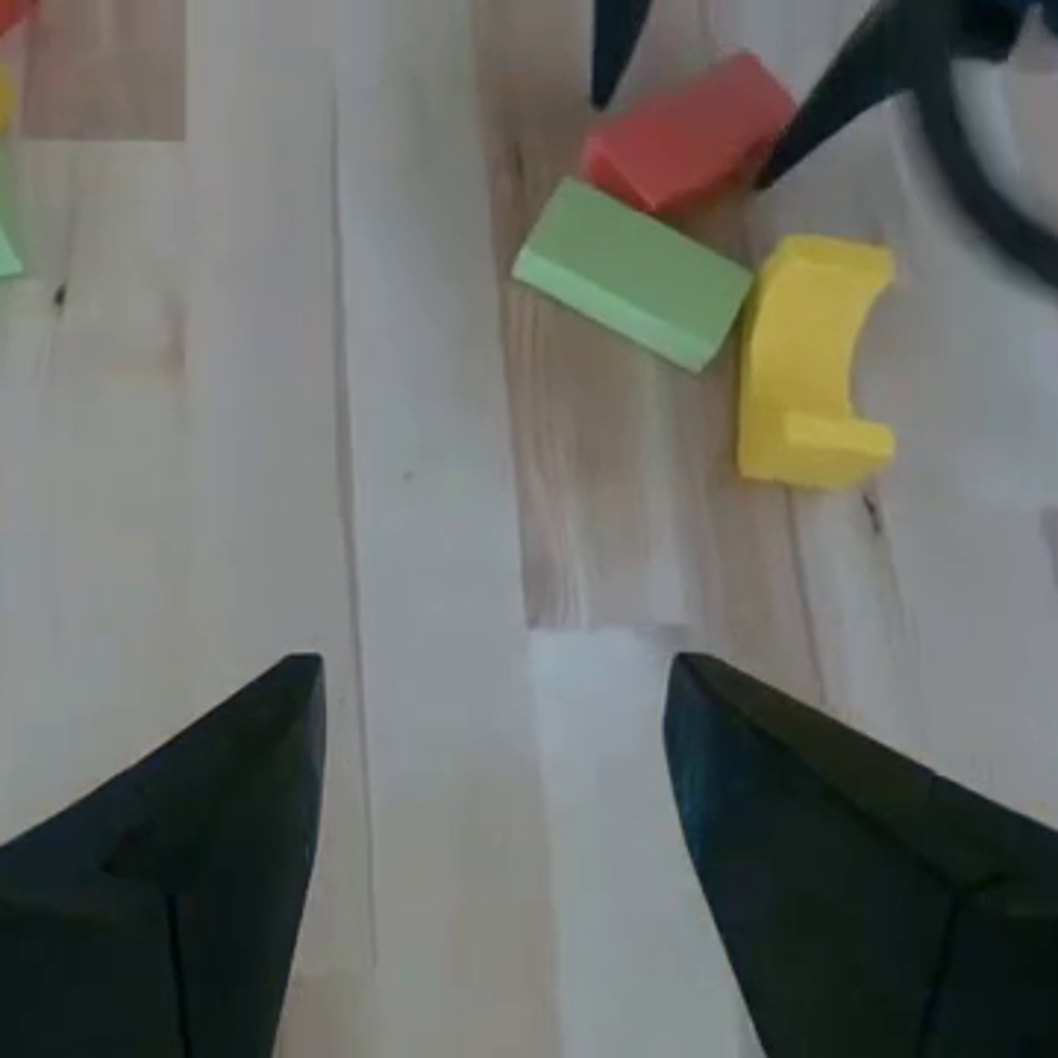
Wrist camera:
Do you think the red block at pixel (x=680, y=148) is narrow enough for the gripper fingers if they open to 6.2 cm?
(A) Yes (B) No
A

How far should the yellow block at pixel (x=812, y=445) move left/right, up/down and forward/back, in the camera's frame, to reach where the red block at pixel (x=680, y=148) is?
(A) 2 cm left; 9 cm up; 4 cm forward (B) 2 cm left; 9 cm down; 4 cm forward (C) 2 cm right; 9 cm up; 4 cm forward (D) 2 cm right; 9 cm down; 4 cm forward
A

